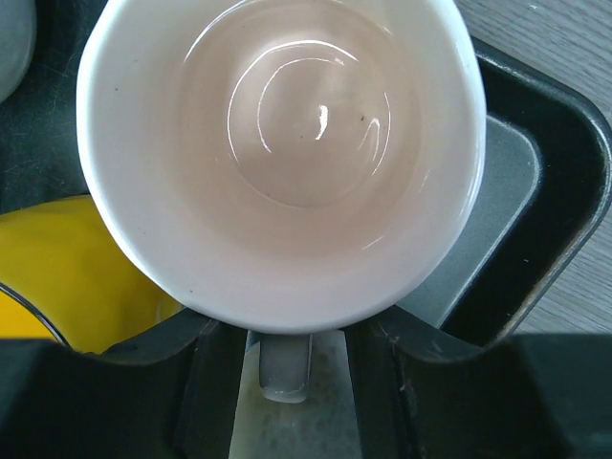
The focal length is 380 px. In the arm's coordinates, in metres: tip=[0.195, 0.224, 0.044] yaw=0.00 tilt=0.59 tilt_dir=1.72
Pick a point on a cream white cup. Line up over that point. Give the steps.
Cream white cup: pixel (273, 286)
Spot straight below the gripper: (295, 278)
Error right in the picture ≈ 0.000 m
Error up in the picture ≈ 0.018 m, after correcting for the viewing angle (in raw pixels, the point is below the landing spot)
Picture right, in the arm's axes = (cos(yaw), sin(yaw)) = (cos(0.00), sin(0.00)) = (1.000, 0.000)
Picture up, in the arm's axes = (-sin(yaw), cos(yaw)) = (0.000, 1.000)
Move = error right * picture right + error up * picture up = 0.000 * (1.000, 0.000) + 0.018 * (0.000, 1.000) = (0.000, 0.018) m
Goal = tip + move = (0.195, 0.224) + (0.000, 0.018) = (0.195, 0.242) m
Distance to move = sqrt(0.000^2 + 0.018^2) = 0.018 m
Lined up already (within 0.02 m)? 0.018 < 0.02, so yes
